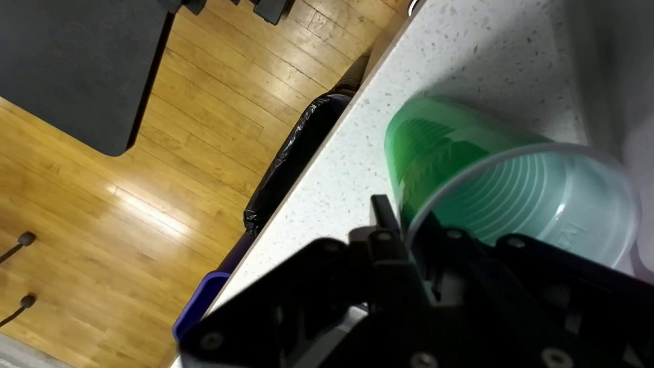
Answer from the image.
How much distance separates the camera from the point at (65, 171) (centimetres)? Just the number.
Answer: 142.1
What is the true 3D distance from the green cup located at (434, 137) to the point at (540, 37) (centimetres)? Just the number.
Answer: 10.7
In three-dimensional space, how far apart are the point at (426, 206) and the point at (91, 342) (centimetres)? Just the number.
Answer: 243.8
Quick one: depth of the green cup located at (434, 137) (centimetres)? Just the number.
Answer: 15.8
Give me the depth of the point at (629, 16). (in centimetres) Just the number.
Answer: 19.2
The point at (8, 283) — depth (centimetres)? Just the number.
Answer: 186.3
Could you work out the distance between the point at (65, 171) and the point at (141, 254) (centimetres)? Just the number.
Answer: 43.3
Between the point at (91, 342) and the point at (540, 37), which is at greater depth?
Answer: point at (91, 342)
